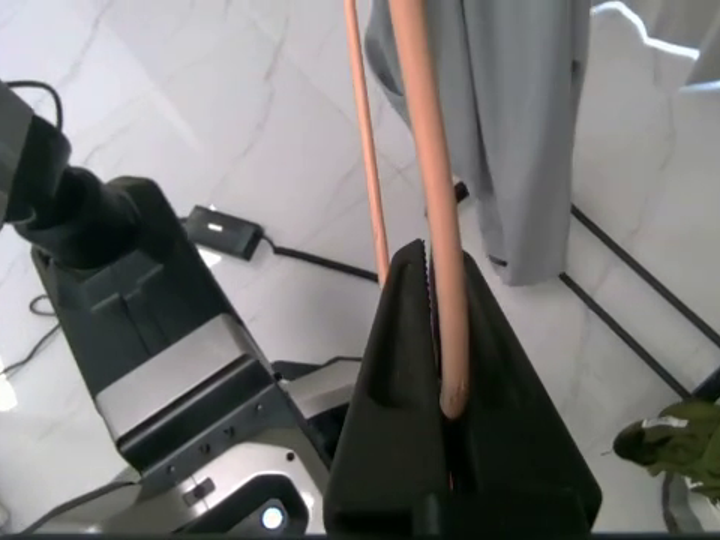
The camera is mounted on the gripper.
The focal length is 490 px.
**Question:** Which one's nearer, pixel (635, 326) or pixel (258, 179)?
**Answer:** pixel (635, 326)

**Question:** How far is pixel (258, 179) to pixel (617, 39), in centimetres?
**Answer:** 111.9 cm

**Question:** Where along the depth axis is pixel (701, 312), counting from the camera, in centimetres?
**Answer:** 104.7 cm

